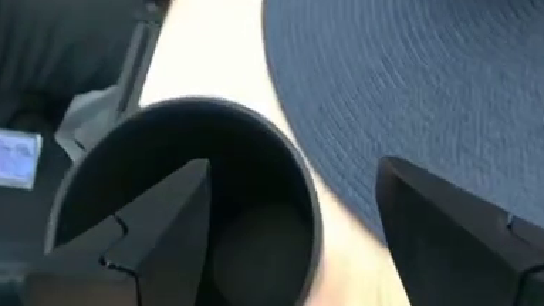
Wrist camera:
Input: Give me the fingertip distance to the black cup. Measure in inches. Tell me briefly.
Output: My estimate: 5.7 inches.
